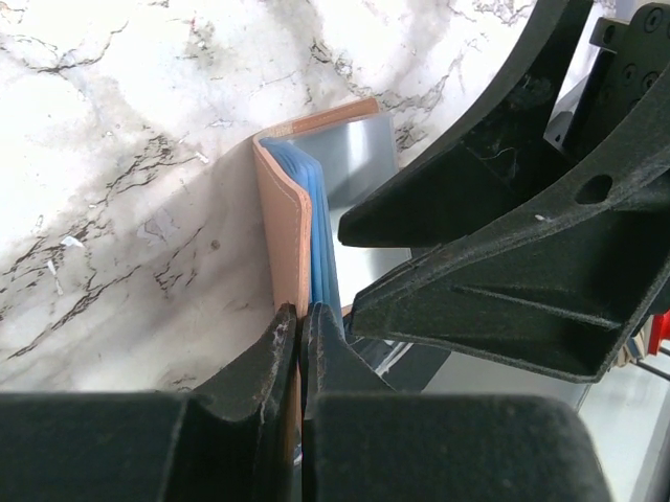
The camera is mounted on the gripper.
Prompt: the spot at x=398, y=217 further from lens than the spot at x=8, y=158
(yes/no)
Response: Yes

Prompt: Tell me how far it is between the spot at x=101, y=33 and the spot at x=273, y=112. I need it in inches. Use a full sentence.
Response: A string stretched from the spot at x=101, y=33 to the spot at x=273, y=112 would measure 2.8 inches.

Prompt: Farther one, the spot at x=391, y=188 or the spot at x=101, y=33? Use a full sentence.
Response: As for the spot at x=391, y=188 and the spot at x=101, y=33, the farther away is the spot at x=391, y=188.

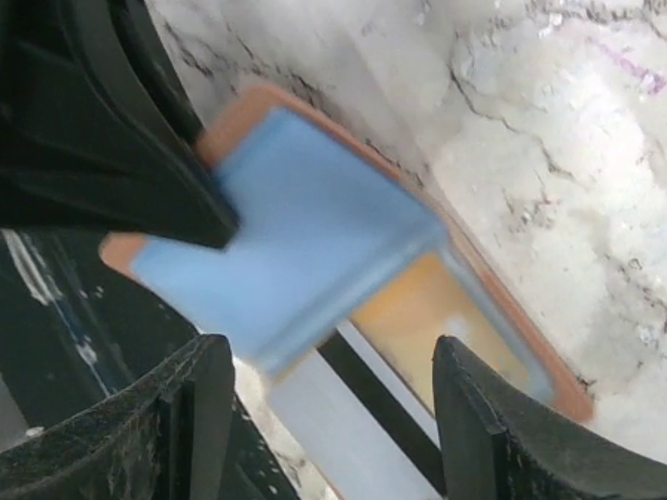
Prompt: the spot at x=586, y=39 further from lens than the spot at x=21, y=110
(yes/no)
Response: Yes

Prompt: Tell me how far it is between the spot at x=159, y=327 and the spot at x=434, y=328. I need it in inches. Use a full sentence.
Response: A string stretched from the spot at x=159, y=327 to the spot at x=434, y=328 would measure 5.2 inches.

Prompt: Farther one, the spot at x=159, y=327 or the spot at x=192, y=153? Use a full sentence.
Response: As for the spot at x=159, y=327 and the spot at x=192, y=153, the farther away is the spot at x=159, y=327.

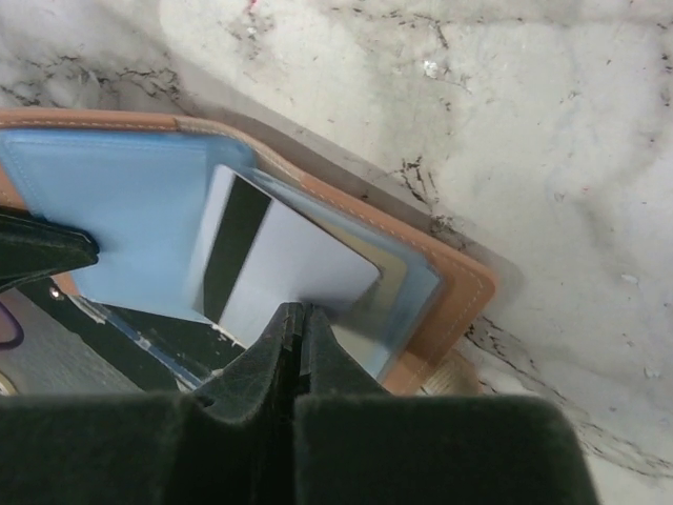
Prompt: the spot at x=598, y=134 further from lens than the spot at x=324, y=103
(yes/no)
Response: No

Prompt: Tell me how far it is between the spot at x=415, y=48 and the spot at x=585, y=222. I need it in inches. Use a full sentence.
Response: A string stretched from the spot at x=415, y=48 to the spot at x=585, y=222 would measure 2.2 inches.

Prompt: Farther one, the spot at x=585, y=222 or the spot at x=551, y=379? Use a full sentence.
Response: As for the spot at x=585, y=222 and the spot at x=551, y=379, the farther away is the spot at x=551, y=379.

